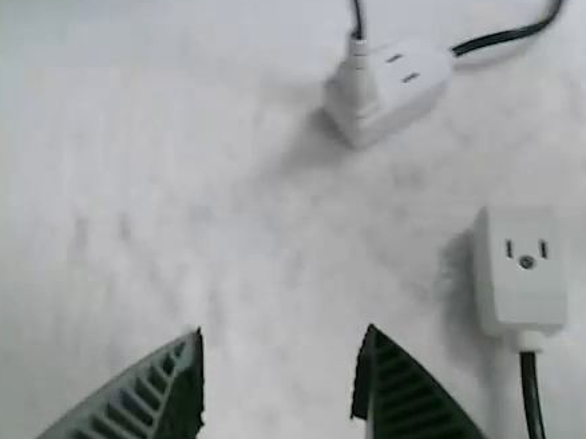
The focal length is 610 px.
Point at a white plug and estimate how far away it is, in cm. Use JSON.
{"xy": [381, 87], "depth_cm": 22.9}
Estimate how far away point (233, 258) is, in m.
0.23
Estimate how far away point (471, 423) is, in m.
0.10
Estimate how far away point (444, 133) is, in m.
0.23
